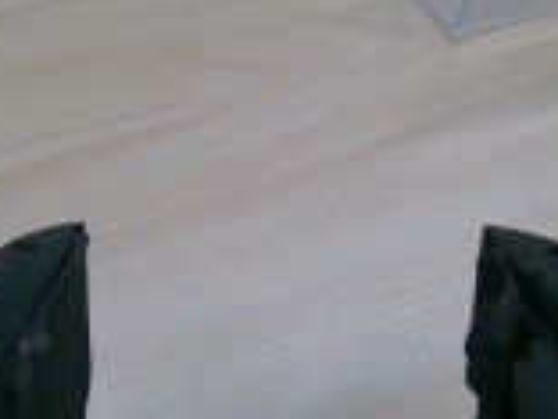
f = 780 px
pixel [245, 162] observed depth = 20.1 centimeters
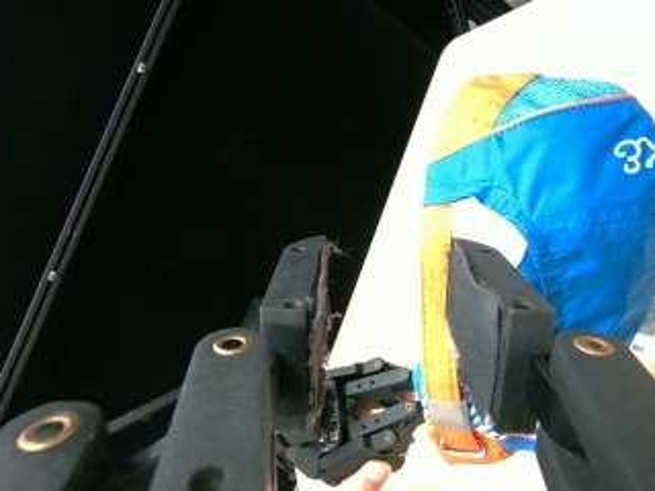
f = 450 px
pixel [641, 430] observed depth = 5.1 centimeters
